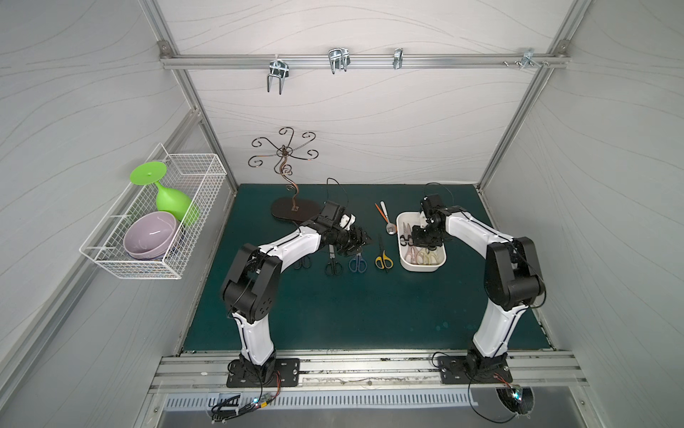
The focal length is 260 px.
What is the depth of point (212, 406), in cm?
70.5
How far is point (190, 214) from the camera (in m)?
0.640
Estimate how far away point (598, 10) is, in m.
0.713
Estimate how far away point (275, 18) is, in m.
0.756
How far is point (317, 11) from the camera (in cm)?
74.2
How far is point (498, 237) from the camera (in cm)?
56.5
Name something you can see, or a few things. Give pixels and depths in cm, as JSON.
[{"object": "yellow black handled scissors", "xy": [383, 261], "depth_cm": 97.7}, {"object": "black handled steel scissors", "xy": [334, 267], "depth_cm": 96.0}, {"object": "purple bowl", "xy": [148, 237], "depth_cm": 63.1}, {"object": "horizontal aluminium rail", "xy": [498, 60], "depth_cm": 80.9}, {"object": "brown wire jewelry stand", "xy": [294, 207], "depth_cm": 112.7}, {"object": "small flat metal hook", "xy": [397, 63], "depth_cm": 79.3}]
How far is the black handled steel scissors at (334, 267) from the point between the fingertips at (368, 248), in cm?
15.8
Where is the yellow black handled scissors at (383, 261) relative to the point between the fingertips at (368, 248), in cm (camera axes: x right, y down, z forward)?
6.3, 6.2, 8.0
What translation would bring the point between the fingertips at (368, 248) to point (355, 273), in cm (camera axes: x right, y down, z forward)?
-4.3, 10.3, 6.0
